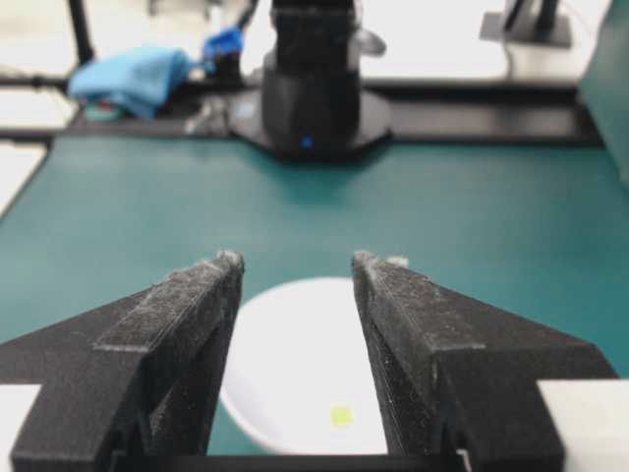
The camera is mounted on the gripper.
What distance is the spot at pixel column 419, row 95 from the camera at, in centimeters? 92 cm from the camera.
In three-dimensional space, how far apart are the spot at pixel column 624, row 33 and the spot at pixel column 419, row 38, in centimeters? Best guess: 44 cm.
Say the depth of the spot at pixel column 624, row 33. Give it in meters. 0.77 m.
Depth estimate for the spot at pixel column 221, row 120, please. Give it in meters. 0.81 m, roughly.
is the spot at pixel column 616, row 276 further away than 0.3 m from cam Yes
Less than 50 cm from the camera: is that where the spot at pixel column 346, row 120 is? No
